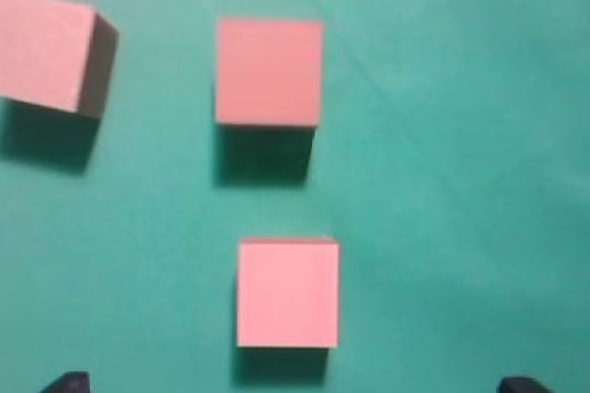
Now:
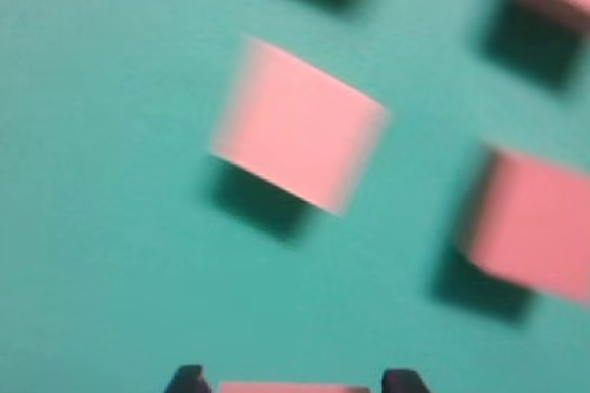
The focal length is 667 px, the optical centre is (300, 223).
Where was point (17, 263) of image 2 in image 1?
out of view
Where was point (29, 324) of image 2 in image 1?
out of view
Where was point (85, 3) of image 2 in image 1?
out of view
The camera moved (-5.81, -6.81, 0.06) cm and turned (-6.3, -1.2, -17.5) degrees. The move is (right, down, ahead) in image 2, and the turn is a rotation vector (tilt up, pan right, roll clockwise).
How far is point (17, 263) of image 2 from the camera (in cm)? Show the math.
Match in image 1: out of view, so can't triangulate
Depth by eye ~ 21.4 cm
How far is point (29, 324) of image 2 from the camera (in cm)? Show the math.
Match in image 1: out of view, so can't triangulate
Depth by eye ~ 21.8 cm
